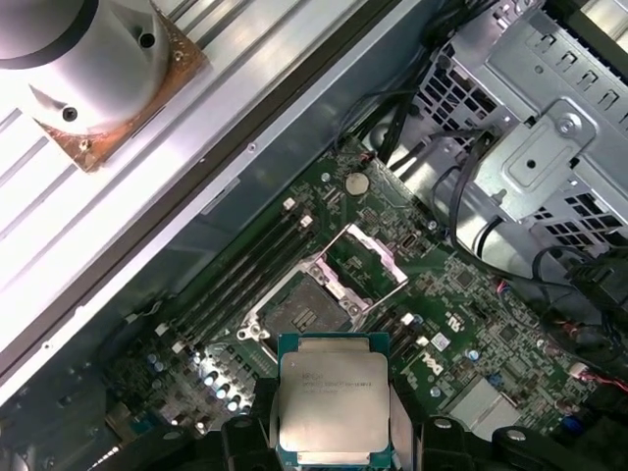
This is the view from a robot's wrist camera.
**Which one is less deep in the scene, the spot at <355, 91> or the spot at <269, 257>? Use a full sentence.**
Between the spot at <355, 91> and the spot at <269, 257>, the one that comes first in depth is the spot at <355, 91>.

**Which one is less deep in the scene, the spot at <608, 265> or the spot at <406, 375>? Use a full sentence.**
Between the spot at <608, 265> and the spot at <406, 375>, the one that comes first in depth is the spot at <608, 265>.

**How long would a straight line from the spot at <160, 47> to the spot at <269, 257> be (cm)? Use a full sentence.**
The actual distance between the spot at <160, 47> and the spot at <269, 257> is close to 21 cm.

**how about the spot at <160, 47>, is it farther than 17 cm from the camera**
Yes.

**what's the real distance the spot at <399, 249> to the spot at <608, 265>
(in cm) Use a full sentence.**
The direct distance between the spot at <399, 249> and the spot at <608, 265> works out to 15 cm.

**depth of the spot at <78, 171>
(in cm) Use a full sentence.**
From where the picture was taken, the spot at <78, 171> is about 37 cm away.

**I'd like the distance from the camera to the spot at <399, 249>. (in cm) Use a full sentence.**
The scene depth at the spot at <399, 249> is 34 cm.

